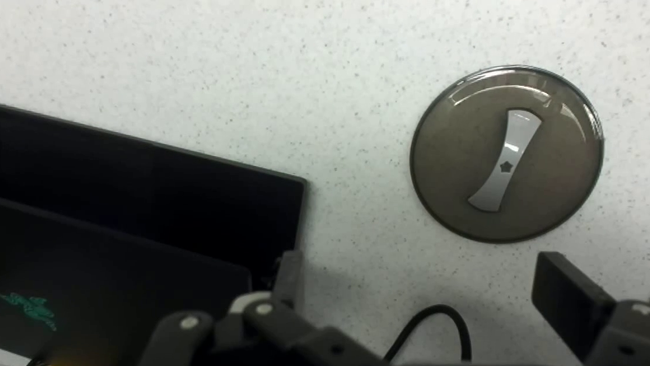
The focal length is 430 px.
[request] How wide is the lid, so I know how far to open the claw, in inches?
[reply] around 4.4 inches
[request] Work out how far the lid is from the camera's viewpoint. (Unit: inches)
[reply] around 10.4 inches
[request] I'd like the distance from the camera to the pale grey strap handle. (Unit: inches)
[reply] around 10.1 inches
